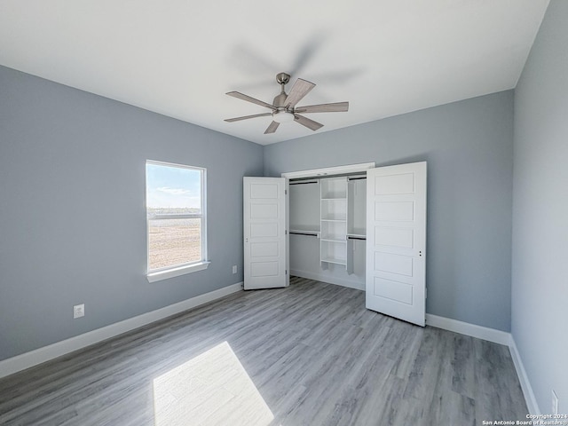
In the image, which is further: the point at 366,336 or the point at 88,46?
the point at 366,336

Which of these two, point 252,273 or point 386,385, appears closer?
point 386,385

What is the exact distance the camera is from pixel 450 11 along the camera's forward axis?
1.58 meters

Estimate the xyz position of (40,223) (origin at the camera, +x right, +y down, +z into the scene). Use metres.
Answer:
(-2.37, 0.10, 2.33)

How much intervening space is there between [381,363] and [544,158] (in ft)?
6.97

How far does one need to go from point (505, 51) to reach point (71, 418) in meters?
4.36

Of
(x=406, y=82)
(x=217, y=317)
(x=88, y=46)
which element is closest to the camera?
(x=88, y=46)

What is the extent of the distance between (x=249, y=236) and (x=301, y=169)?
1554 mm

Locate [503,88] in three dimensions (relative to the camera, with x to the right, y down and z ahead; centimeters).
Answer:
(235, -133, 257)

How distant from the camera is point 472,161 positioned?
2812 mm

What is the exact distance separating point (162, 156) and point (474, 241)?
4.09 metres

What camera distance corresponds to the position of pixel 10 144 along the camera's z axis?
2.17m

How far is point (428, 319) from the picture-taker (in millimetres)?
3094

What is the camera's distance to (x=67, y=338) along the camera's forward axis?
8.20 feet

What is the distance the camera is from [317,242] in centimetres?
516

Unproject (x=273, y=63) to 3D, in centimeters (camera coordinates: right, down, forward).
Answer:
(-9, -132, 211)

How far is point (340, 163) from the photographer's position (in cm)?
392

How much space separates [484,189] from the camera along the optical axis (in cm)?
274

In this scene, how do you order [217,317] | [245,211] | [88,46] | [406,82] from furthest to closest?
[245,211]
[217,317]
[406,82]
[88,46]

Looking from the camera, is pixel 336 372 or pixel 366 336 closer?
pixel 336 372

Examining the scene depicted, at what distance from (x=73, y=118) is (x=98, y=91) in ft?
1.31

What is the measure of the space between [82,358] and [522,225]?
442 cm

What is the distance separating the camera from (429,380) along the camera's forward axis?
210 centimetres
